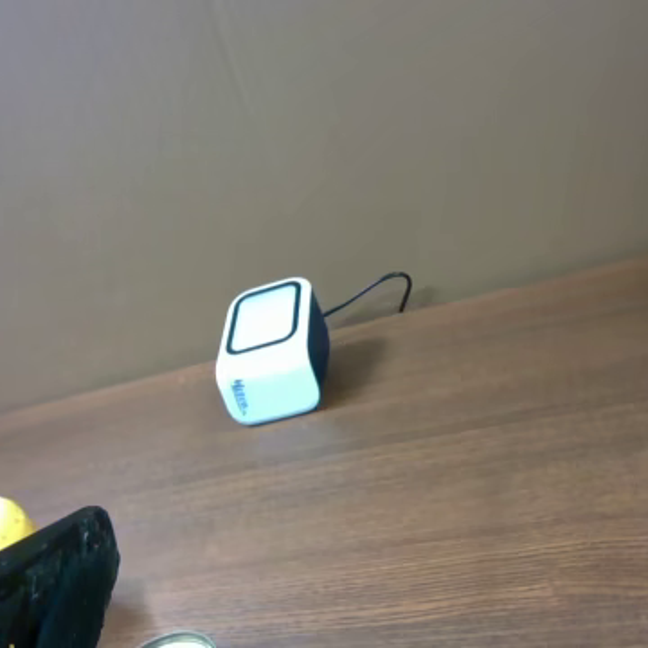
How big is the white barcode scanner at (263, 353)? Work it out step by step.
True size ≈ 10.4 cm
Edge pixels: (216, 365), (328, 337)
Apparent size = √((328 - 216)² + (365 - 337)²) = 115 px
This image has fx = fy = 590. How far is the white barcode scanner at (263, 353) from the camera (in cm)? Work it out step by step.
Depth = focal length · true size / apparent size = 590 · 10.4 / 115 = 53.4 cm
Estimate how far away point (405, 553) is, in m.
0.339
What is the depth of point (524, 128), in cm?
56.4
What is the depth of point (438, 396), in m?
0.477
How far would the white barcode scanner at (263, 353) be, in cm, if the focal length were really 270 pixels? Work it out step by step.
Depth = focal length · true size / apparent size = 270 · 10.4 / 115 = 24.4 cm
